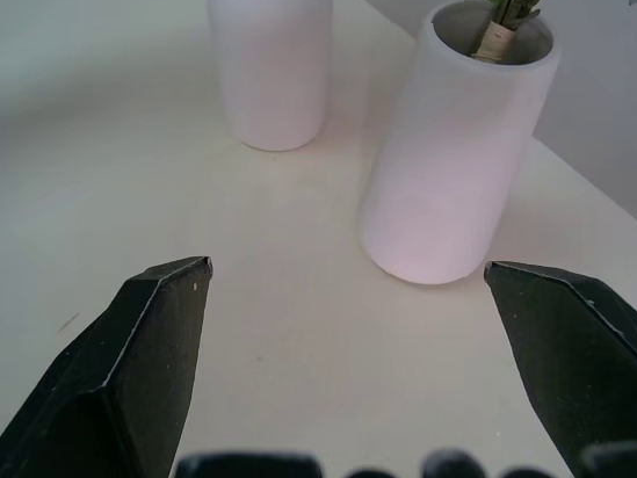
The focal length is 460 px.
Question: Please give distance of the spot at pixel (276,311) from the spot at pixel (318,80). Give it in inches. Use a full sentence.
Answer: The actual distance between the spot at pixel (276,311) and the spot at pixel (318,80) is close to 6.1 inches.

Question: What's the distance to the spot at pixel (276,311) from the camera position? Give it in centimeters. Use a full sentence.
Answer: The spot at pixel (276,311) appears at a camera distance of 26.3 centimeters.

